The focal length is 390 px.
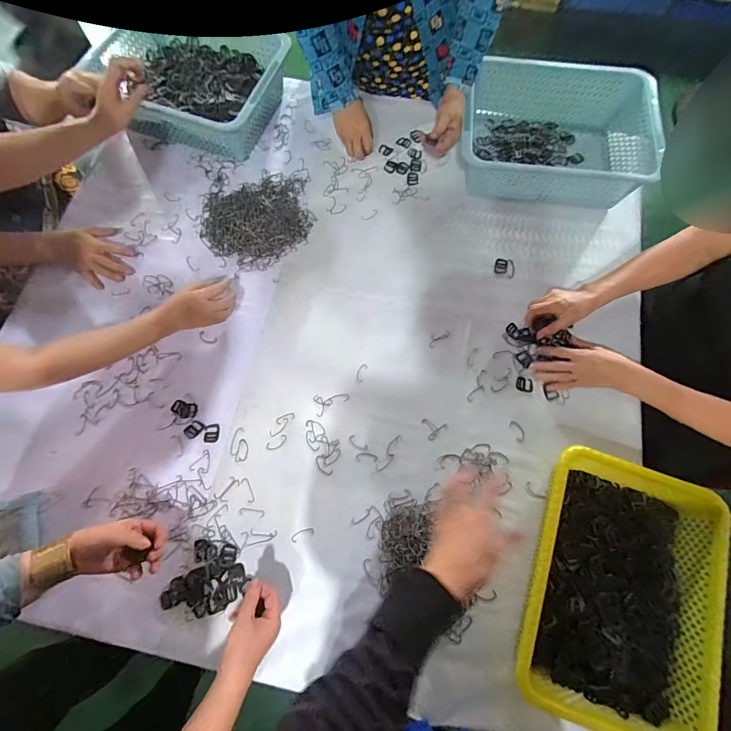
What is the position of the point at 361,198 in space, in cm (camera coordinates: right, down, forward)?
(-0.8, -37.2, 86.3)

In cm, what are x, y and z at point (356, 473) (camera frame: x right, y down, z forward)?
(-1.6, 19.1, 68.3)

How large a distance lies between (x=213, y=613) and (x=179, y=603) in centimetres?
5.8

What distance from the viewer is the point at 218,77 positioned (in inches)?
35.09

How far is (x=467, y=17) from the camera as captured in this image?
714 millimetres

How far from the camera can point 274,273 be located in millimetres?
806

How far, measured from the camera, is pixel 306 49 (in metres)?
0.754

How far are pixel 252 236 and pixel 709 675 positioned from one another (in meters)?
1.043

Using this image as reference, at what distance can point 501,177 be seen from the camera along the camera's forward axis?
0.810 metres

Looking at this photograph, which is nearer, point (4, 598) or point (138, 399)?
point (4, 598)

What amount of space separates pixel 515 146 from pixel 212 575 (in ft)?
3.536

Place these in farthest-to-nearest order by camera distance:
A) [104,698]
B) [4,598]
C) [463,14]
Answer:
[104,698]
[463,14]
[4,598]

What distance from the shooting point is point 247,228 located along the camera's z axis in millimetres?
824

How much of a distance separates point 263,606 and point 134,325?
1.613ft

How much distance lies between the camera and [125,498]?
0.667m

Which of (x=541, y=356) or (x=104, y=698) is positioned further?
(x=104, y=698)

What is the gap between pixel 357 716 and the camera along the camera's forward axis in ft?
0.997

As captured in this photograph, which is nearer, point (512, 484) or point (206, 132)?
point (512, 484)

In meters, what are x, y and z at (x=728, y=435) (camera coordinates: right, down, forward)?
(0.633, 0.122, 0.675)

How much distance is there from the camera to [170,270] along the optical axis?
0.811 m

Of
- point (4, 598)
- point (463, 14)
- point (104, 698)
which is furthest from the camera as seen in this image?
point (104, 698)

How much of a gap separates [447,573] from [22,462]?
2.513ft

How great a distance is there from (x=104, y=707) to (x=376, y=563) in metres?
1.224
